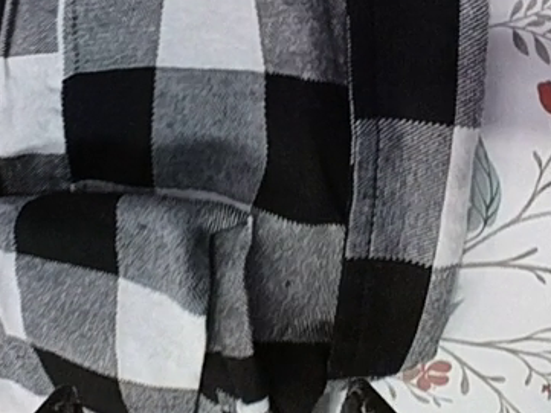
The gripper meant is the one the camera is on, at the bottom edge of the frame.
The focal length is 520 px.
Is the closest approach of the TCP's axis to the plaid cloth at x=101, y=64 within 3 cm? no
How far in front of the tool tip does the plaid cloth at x=101, y=64 sit along the gripper's pointing direction, ignoring sideways offset? Report lengths in cm. roughly 10.6 cm
